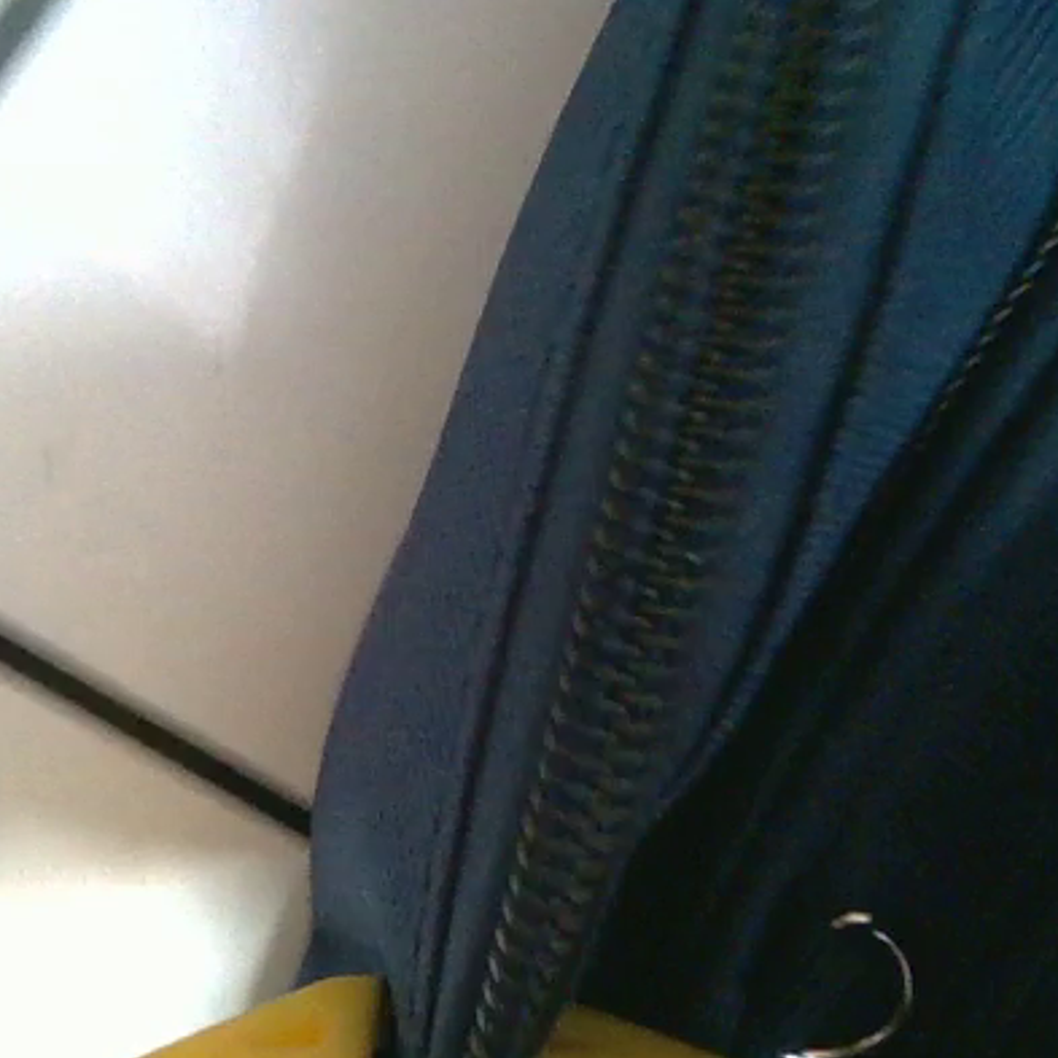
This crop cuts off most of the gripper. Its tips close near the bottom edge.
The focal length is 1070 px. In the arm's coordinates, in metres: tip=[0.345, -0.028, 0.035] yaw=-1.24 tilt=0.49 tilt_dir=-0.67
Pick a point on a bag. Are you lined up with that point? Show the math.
Bag: at (811, 706)
Going straight down, the gripper lands at: (328, 907)
Gap right in the picture ≈ 0.045 m
Gap up in the picture ≈ 0.024 m
Picture right, in the arm's axes = (cos(yaw), sin(yaw)) = (cos(-1.24), sin(-1.24)) = (0.325, -0.946)
Picture up, in the arm's axes = (-sin(yaw), cos(yaw)) = (0.946, 0.325)
Move = gap right × picture right + gap up × picture up = 0.045 × (0.325, -0.946) + 0.024 × (0.946, 0.325) = (0.037, -0.035) m
New position = tip + move = (0.345, -0.028) + (0.037, -0.035) = (0.382, -0.063) m
Length of the move = √(0.037² + (-0.035)²) = 0.051 m
Lined up (within 0.02 m)? 0.051 ≥ 0.02, so no
